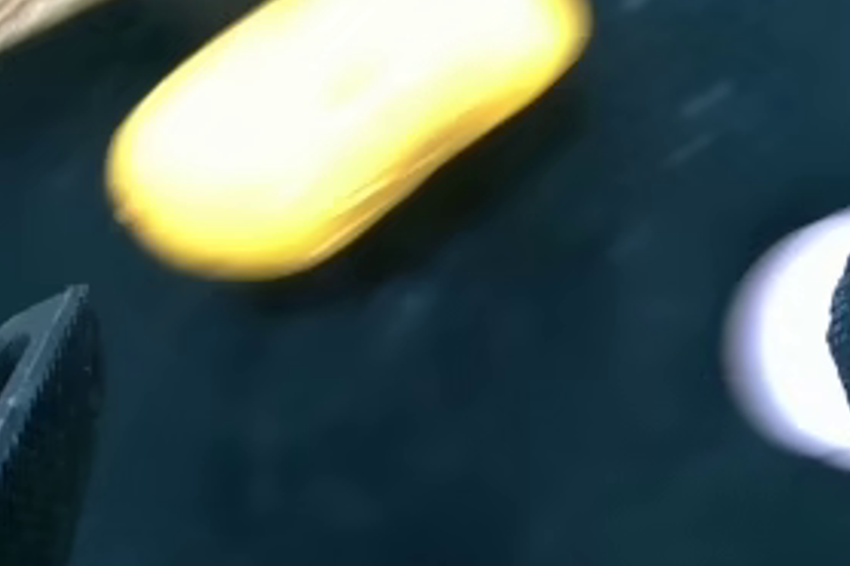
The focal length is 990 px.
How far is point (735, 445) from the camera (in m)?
0.272
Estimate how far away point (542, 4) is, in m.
0.248
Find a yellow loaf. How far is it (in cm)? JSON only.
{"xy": [307, 117], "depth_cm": 22.7}
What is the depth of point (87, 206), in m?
0.266
